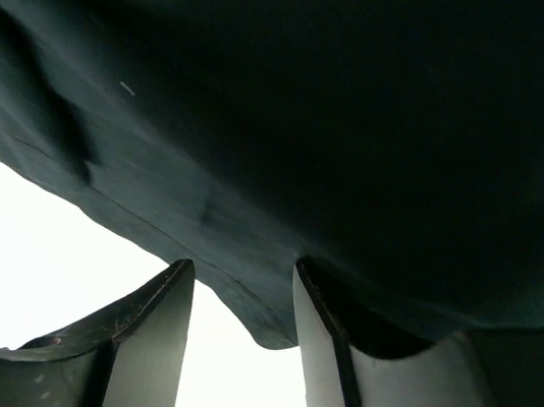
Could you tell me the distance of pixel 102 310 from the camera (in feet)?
0.30

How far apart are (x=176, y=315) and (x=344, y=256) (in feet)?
0.18

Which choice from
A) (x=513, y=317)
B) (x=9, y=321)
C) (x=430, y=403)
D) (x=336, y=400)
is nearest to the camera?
(x=430, y=403)

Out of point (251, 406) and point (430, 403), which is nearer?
point (430, 403)

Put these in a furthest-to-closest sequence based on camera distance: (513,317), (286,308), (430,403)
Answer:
(286,308) → (513,317) → (430,403)

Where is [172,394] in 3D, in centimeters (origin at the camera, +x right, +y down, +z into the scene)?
(-3.0, 5.8, 11.6)

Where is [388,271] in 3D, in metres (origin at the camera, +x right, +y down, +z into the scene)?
(0.034, 0.020, 0.116)

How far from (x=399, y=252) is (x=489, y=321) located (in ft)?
0.11

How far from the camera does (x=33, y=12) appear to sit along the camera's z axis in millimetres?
82

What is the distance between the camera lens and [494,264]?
9.7 cm

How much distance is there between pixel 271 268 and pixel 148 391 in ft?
0.23

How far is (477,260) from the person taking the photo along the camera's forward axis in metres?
0.10

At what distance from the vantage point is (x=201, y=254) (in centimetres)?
16.8

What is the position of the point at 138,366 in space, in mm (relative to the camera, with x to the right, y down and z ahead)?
(-28, 35, 82)

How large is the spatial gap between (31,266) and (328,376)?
39.4 cm

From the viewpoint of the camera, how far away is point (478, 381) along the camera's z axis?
1.40 inches

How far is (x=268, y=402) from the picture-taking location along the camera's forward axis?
40.0 centimetres

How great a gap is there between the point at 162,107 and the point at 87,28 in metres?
0.02

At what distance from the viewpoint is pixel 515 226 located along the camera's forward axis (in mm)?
88

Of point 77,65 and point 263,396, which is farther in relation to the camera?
point 263,396

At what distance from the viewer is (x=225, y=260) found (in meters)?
0.16

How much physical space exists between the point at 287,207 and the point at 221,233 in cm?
3.8

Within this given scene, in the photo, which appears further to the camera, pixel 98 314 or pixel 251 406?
pixel 251 406
